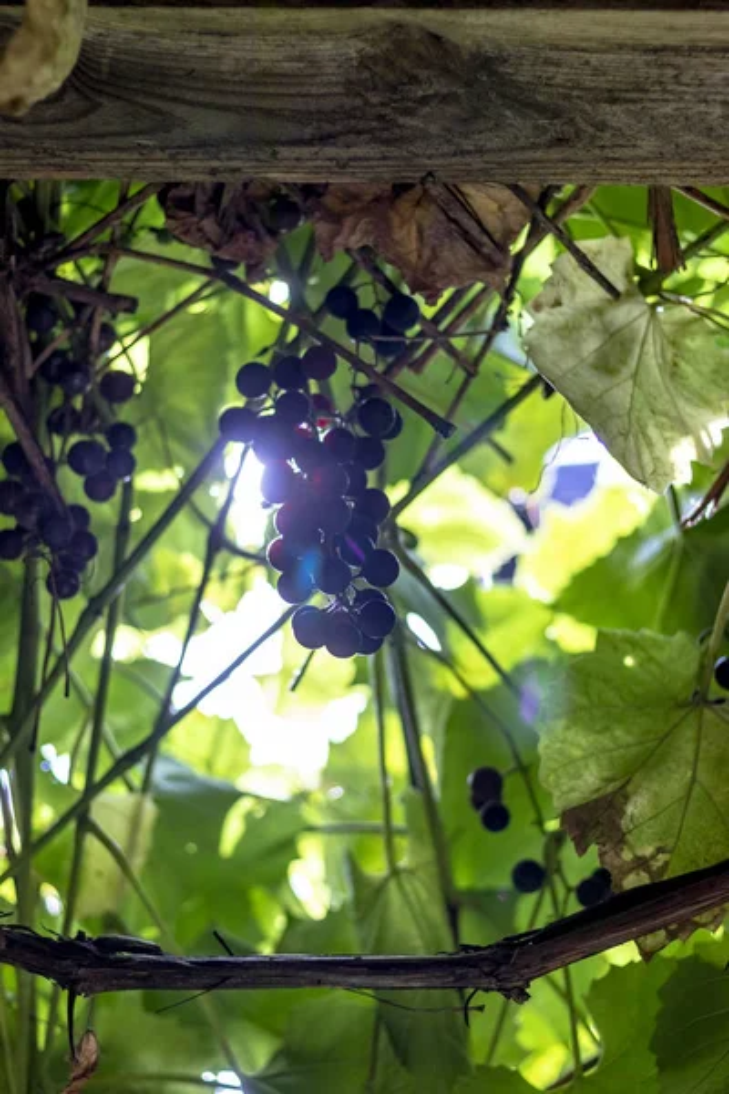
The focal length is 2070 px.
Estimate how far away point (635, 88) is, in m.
0.721
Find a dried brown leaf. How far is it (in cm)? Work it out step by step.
Pixel: (425, 230)
Edges: (314, 217), (513, 239)
Span in the image = sqrt((513 - 314)^2 + (239 - 217)^2) = 200 px
Physical span ≈ 8.2 cm
Depth = focal length * physical span / span in the image = 2070 * 8.2 / 200 = 84.9 cm
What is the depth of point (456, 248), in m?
0.858
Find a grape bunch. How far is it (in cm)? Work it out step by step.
Pixel: (321, 496)
Edges: (288, 354), (354, 653)
Span in the image = sqrt((354 - 288)^2 + (653 - 354)^2) = 306 px
Physical span ≈ 12.9 cm
Depth = focal length * physical span / span in the image = 2070 * 12.9 / 306 = 87.3 cm
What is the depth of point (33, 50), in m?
0.636
